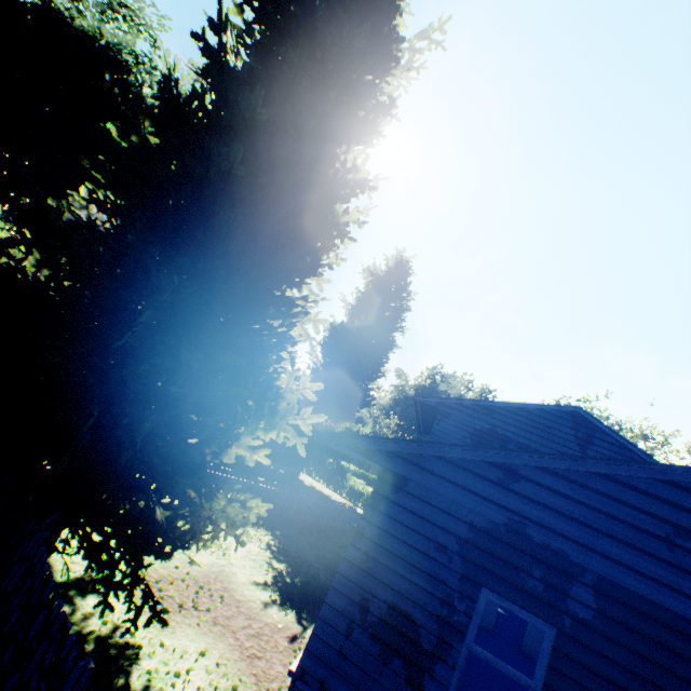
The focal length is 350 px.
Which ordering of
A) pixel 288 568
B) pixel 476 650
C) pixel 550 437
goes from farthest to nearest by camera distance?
1. pixel 550 437
2. pixel 288 568
3. pixel 476 650

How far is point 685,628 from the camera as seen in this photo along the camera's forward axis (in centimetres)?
462

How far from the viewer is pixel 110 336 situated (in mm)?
5656

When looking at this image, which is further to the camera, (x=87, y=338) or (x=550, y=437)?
(x=550, y=437)

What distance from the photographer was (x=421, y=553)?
5.61 metres

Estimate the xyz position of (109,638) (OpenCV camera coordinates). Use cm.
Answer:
(-389, 484, 570)

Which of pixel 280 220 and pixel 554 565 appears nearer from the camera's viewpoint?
pixel 554 565

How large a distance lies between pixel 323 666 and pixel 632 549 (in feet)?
16.2

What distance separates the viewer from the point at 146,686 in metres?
5.21

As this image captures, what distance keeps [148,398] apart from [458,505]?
580 cm

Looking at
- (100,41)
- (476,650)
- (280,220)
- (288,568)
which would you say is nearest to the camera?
(476,650)

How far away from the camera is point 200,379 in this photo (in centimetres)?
600

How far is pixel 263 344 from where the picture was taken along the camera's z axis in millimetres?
7180

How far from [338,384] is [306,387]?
1119 inches

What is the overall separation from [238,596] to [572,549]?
7.81m

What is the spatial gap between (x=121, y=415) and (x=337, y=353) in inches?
1090

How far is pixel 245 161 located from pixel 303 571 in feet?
42.3

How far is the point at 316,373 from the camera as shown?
102ft

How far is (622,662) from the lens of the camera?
4.63 m

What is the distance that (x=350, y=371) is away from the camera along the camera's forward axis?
1240 inches

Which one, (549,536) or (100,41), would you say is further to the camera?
(100,41)

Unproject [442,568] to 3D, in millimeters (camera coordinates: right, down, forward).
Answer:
(1530, 3529, 5469)

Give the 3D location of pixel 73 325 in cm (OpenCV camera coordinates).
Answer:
(-401, -30, 511)
